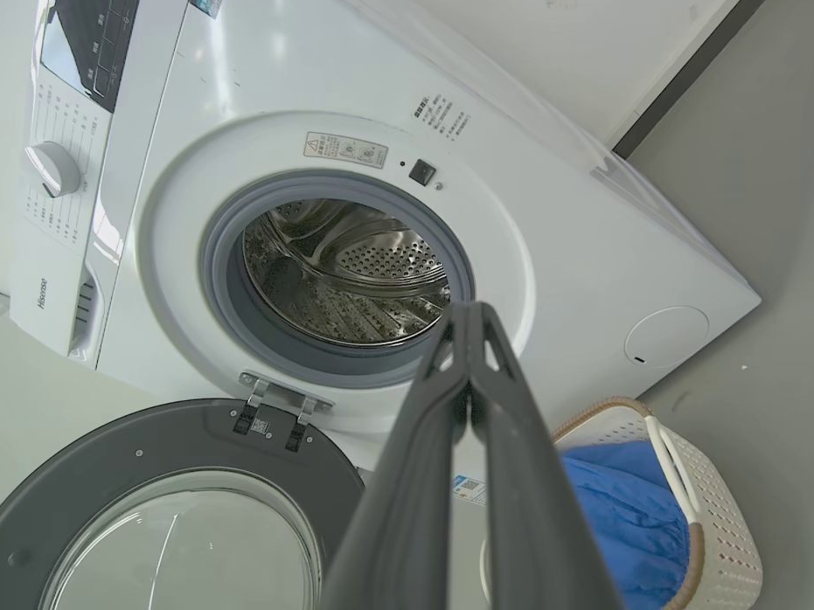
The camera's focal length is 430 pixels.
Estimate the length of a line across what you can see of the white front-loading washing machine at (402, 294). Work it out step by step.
Actual size ≈ 96.9 cm
Edges: (11, 294), (754, 294)
Size in the image = 754 - 11 = 743 px
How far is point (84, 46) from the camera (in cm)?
37.2
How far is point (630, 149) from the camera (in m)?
1.041
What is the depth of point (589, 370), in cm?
61.6
